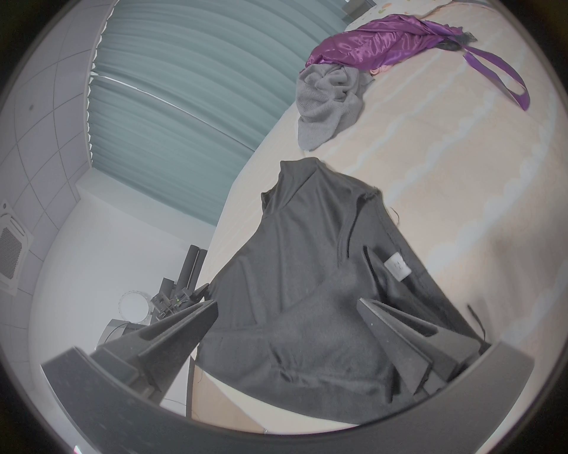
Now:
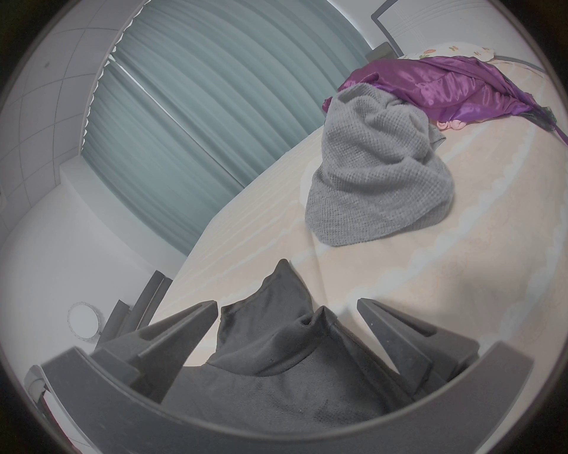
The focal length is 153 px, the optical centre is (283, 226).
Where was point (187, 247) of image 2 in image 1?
[214, 218]
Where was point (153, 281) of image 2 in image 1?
[190, 255]
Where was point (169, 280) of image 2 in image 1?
[204, 251]
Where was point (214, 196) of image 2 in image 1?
[228, 165]
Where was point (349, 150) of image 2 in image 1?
[308, 103]
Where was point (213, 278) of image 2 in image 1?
[250, 203]
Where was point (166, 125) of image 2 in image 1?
[169, 114]
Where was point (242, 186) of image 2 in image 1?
[252, 150]
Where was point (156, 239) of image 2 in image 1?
[185, 218]
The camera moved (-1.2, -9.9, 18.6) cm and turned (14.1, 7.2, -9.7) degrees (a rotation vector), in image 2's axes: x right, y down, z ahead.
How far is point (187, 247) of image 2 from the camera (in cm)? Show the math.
In image 1: (214, 218)
Lens distortion: too large to triangulate
Depth ≈ 221.4 cm
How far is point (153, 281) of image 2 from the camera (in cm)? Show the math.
In image 1: (190, 255)
Lens distortion: too large to triangulate
Depth ≈ 164.2 cm
